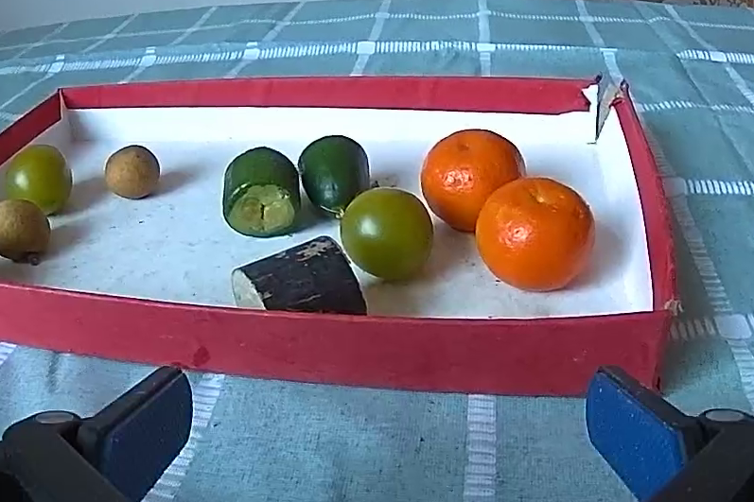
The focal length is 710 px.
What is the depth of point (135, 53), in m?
0.561
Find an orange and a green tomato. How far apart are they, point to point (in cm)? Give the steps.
Orange: at (536, 232), depth ≈ 24.7 cm
Green tomato: at (384, 228), depth ≈ 26.0 cm
Difference across the image ≈ 5.4 cm
Depth difference = 26.0 - 24.7 = 1.3 cm
Total distance = √(difference across the image² + depth difference²) = √(5.4² + 1.3²) = 5.6 cm
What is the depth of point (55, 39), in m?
0.663
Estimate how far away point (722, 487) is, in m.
0.071
